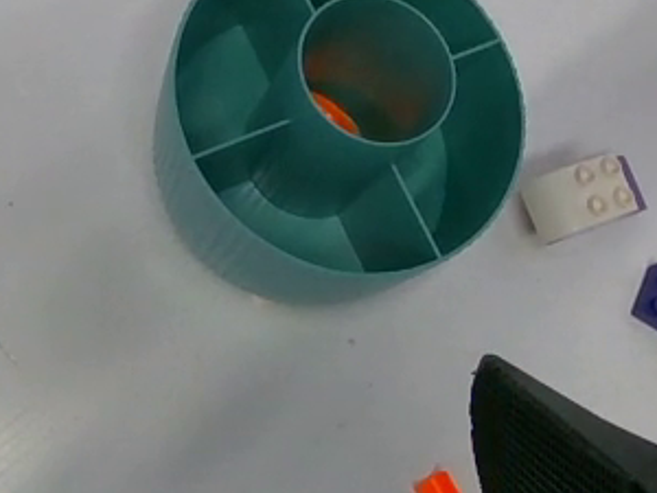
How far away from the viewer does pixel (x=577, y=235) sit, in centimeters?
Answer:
47 cm
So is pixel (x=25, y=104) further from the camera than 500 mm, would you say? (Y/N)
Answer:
N
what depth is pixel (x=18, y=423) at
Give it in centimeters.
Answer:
36 cm
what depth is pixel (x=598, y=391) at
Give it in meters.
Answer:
0.45 m
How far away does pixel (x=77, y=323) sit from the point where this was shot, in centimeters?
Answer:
38 cm
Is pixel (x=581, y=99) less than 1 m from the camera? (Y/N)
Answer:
Y
